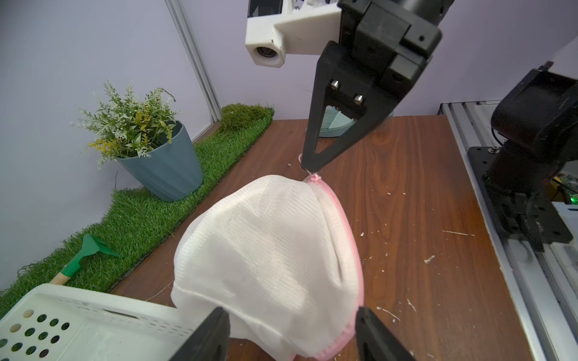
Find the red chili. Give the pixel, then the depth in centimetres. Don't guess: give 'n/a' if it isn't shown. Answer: n/a
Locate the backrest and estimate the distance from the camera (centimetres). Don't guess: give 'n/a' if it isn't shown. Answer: n/a
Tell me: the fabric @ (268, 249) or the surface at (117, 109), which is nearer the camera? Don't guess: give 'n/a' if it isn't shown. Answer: The fabric @ (268, 249)
